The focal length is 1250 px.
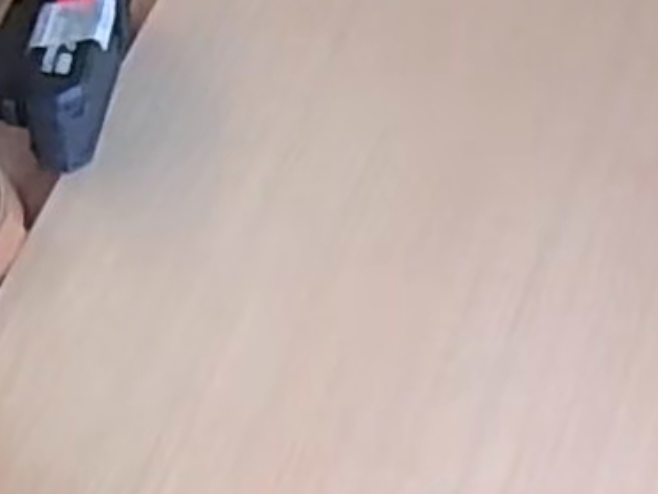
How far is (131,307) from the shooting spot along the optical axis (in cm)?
61.8

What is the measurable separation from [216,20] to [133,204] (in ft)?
0.39

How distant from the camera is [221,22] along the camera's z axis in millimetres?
681

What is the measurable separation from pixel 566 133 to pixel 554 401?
144 millimetres

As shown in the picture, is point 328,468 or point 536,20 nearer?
point 328,468

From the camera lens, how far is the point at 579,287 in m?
0.63

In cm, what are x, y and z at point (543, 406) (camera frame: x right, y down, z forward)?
(10.0, 7.4, 61.0)

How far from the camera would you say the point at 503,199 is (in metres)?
0.65

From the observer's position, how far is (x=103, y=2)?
597mm

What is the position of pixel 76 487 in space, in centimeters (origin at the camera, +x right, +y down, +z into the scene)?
(-11.7, 11.2, 58.4)

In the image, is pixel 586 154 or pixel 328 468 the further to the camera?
pixel 586 154

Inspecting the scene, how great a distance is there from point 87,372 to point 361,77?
0.21 meters

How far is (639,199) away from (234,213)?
206 mm

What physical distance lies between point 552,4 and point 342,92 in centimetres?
12.8

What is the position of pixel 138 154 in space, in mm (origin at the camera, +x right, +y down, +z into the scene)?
(-100, -48, 648)

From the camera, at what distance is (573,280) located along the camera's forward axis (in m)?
0.63

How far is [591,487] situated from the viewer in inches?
23.53

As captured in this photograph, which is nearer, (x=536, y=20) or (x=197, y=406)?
(x=197, y=406)

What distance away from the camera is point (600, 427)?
60.8 cm

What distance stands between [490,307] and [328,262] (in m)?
0.08

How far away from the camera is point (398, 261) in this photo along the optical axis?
63.5cm
